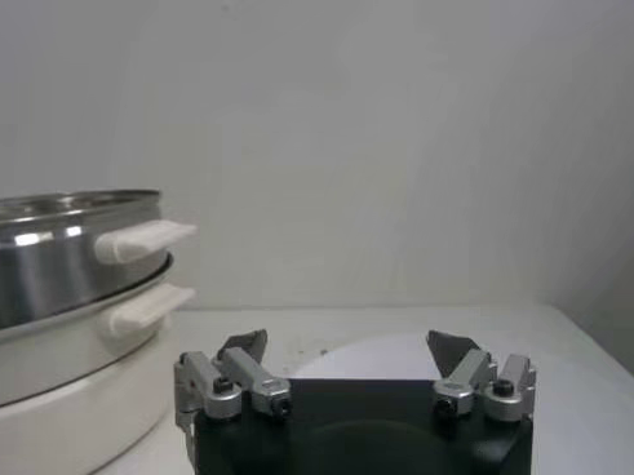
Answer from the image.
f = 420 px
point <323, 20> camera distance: 60 centimeters
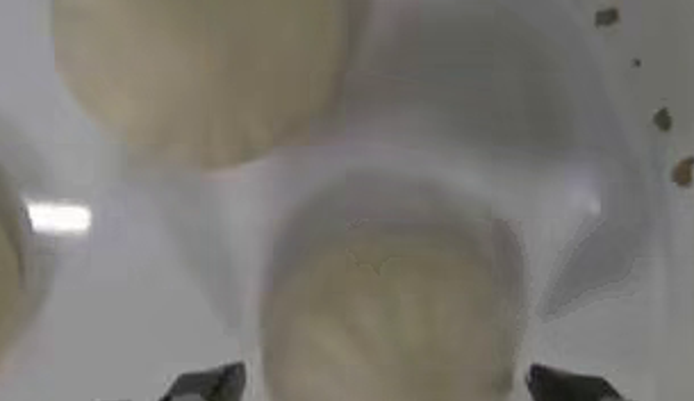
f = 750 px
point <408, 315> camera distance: 23 centimeters
